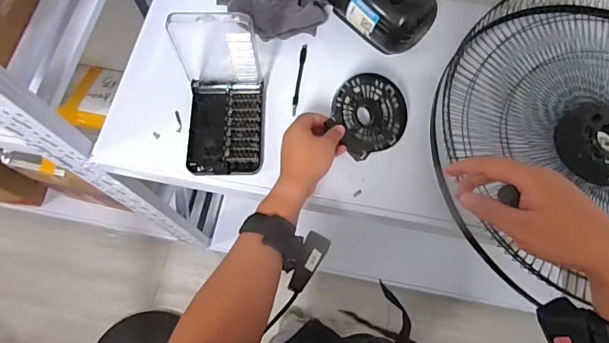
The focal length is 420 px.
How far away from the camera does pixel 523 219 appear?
33.7cm

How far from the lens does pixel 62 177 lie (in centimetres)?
113.0

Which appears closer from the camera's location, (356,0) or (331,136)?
(331,136)

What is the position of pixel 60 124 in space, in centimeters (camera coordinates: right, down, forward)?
(-33.8, -6.5, 58.1)

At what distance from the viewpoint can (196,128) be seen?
0.65 m

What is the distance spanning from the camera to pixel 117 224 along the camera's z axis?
1464mm

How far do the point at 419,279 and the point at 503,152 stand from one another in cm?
74.7

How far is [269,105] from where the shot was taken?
26.00 inches

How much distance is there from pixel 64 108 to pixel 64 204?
1.424 ft

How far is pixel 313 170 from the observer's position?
0.51 meters

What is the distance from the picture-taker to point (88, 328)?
1.48 m

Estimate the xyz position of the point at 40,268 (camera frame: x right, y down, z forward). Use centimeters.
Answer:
(-94.4, 34.7, 150.3)

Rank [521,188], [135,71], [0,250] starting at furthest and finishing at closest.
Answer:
[0,250]
[135,71]
[521,188]

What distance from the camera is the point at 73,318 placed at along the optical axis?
4.855ft

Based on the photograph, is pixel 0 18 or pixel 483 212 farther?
pixel 0 18

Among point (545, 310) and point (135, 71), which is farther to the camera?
point (135, 71)

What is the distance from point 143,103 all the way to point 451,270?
3.134 feet

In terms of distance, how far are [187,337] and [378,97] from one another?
40.8cm

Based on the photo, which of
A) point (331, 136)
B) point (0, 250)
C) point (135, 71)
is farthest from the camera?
point (0, 250)

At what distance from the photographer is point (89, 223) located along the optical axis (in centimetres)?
148.4

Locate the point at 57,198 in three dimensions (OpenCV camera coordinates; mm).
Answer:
(-832, 92, 1417)

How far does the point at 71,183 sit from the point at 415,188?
986 millimetres

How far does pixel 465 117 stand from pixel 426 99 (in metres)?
0.07
